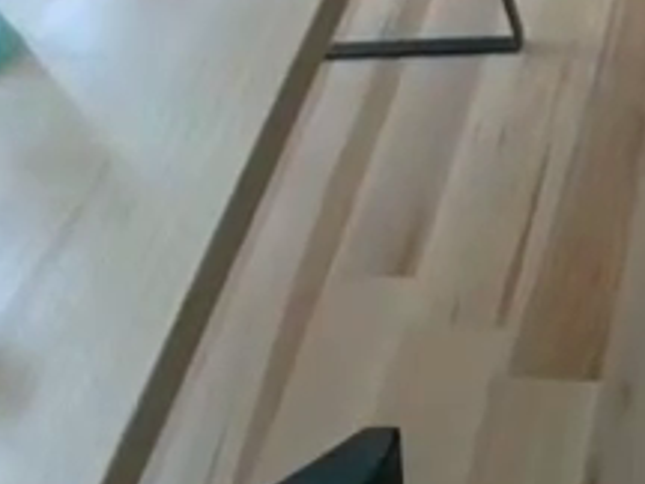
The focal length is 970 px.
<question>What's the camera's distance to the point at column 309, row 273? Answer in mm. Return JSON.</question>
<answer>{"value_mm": 450}</answer>
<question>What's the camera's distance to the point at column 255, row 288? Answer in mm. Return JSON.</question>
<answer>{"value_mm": 458}</answer>
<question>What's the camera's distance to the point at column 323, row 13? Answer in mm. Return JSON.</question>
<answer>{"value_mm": 316}</answer>
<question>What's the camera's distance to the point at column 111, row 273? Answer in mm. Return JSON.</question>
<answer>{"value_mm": 278}</answer>
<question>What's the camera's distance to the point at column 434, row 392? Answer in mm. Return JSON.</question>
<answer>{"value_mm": 384}</answer>
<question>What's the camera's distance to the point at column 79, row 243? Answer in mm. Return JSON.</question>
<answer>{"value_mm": 292}</answer>
